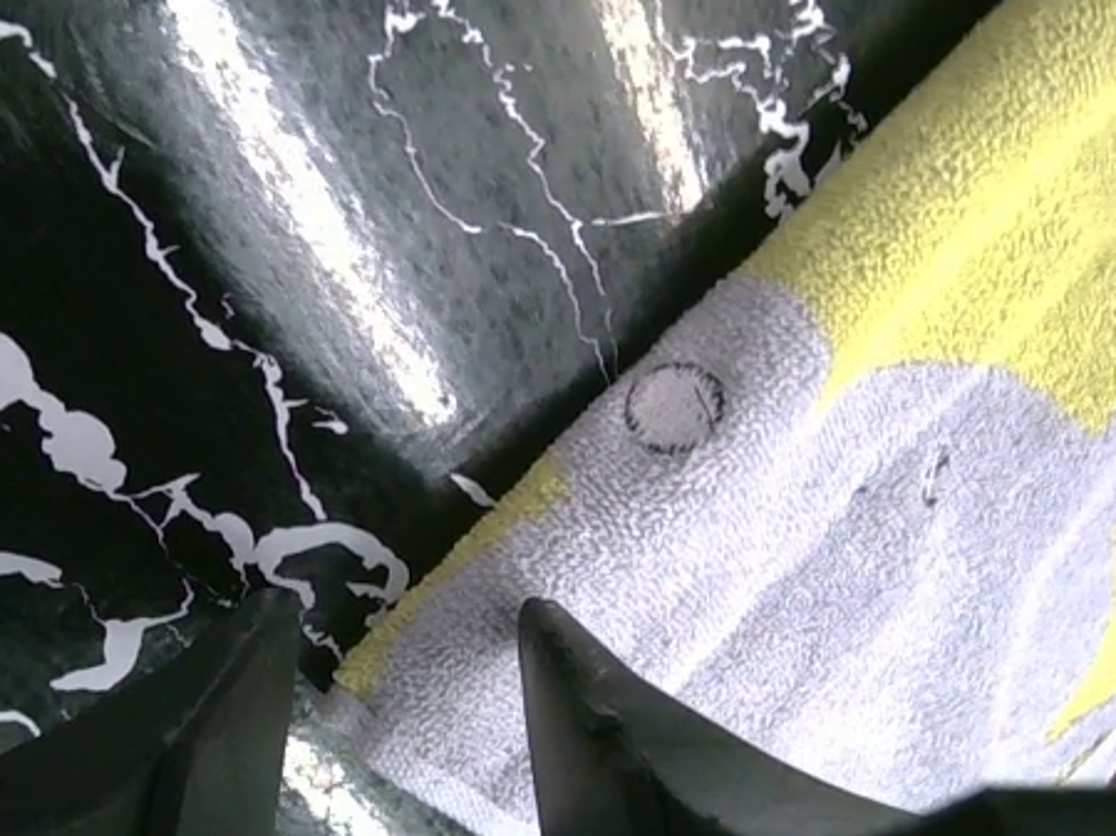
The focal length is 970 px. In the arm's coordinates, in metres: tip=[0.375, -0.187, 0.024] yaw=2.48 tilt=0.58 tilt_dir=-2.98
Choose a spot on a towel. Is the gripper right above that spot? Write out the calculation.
Towel: pixel (886, 512)
Going straight down, the gripper lands at: (387, 599)
Error right in the picture ~ 0.102 m
Error up in the picture ~ -0.001 m
Picture right, in the arm's axes = (cos(yaw), sin(yaw)) = (cos(2.48), sin(2.48)) = (-0.789, 0.614)
Picture up, in the arm's axes = (-sin(yaw), cos(yaw)) = (-0.614, -0.789)
Move = error right * picture right + error up * picture up = 0.102 * (-0.789, 0.614) + (-0.001) * (-0.614, -0.789) = (-0.080, 0.063) m
Goal = tip + move = (0.375, -0.187) + (-0.080, 0.063) = (0.295, -0.124) m
Length of the move = sqrt((-0.080)**2 + 0.063**2) = 0.102 m
Lined up (within 0.02 m)? 0.102 >= 0.02, so no
